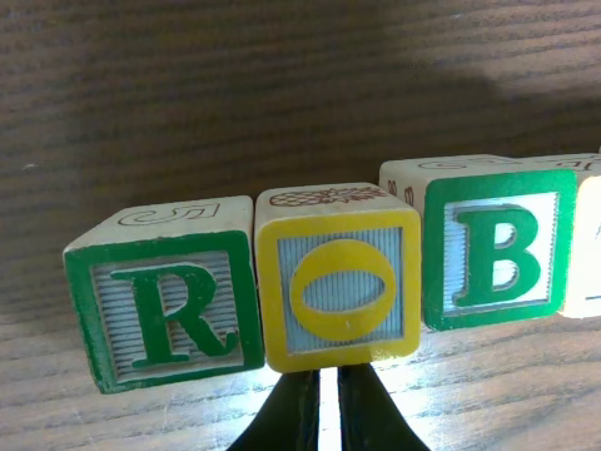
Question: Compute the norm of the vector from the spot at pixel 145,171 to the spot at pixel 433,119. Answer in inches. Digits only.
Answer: 2.7

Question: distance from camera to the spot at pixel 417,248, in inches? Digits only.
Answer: 2.9

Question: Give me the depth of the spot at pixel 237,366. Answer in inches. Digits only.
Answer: 2.9

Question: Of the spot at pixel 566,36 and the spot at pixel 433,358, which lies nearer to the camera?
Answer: spot at pixel 566,36

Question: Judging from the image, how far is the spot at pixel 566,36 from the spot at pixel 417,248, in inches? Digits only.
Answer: 2.8

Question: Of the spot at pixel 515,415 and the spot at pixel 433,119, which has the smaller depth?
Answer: spot at pixel 433,119

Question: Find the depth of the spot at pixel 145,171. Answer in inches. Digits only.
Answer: 3.7

